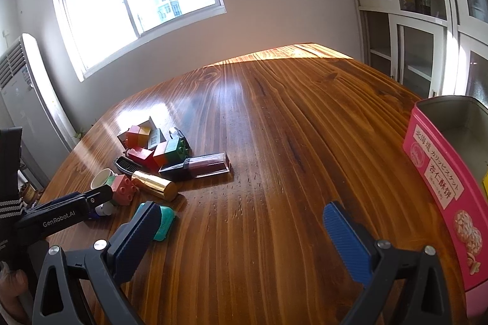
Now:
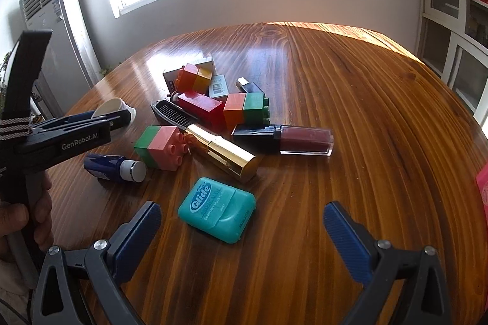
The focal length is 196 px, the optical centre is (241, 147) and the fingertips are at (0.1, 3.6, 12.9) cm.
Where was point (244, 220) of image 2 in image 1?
[167, 225]
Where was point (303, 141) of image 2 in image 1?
[203, 165]
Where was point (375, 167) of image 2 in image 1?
[268, 171]
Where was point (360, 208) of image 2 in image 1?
[250, 205]
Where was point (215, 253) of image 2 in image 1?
[152, 248]
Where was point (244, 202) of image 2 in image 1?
[164, 212]
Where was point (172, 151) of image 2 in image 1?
[123, 191]
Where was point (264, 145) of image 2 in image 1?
[180, 174]
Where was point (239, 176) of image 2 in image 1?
[165, 198]
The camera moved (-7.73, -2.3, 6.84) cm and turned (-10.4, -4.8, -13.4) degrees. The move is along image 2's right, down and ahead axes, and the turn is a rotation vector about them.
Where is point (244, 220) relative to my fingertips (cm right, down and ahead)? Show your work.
Match in image 1: (167, 225)
Lens distortion: too large to triangulate
Depth ≈ 12.6 cm
Right of the camera ≈ 0.2 cm
Down from the camera ≈ 4.9 cm
From the fingertips = (right, down, depth) - fingertips = (0.2, 4.9, 12.6) - (0.1, 3.6, 12.9) = (0.1, 1.3, -0.3) cm
Would the fingertips close on that exact spot? maybe
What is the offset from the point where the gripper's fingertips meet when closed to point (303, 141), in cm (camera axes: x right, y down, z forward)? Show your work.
Match in image 1: (203, 165)
Lens distortion: small
Without the rotation = (203, 165) rotated by (10.4, 4.8, 13.4) degrees = (221, 122)
Shift in x = 221 - 303 = -82 px
Pixels from centre = 221 - 241 = -20 px
Depth = (focal length · move right - pixels from centre · move ahead) / shift = (196 · (-7.73) - (-20) · 6.84) / (-82) = (-1515.08 - (-136.8)) / (-82) = -1378.28 / (-82) = 16.8 cm
Right of the camera ≈ 5.5 cm
Down from the camera ≈ -0.5 cm
From the fingertips = (right, down, depth) - fingertips = (5.5, -0.5, 16.8) - (0.1, 3.6, 12.9) = (5.4, -4.1, 3.9) cm
Would the fingertips close on that exact spot? no
